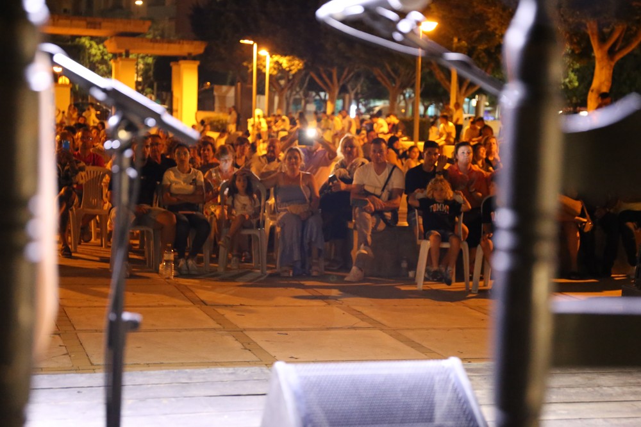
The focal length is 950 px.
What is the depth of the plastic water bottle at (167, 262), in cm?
952.3
